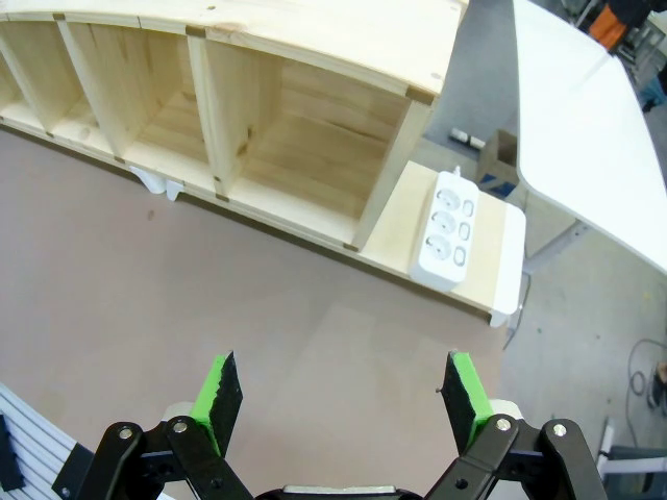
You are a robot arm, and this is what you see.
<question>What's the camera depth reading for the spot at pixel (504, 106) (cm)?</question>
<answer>Approximately 216.2 cm.</answer>
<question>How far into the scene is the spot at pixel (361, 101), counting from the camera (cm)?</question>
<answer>Approximately 50.7 cm.</answer>
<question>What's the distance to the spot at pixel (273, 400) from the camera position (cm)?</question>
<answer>Approximately 46.8 cm.</answer>
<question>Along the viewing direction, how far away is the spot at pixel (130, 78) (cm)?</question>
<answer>Approximately 43.5 cm.</answer>
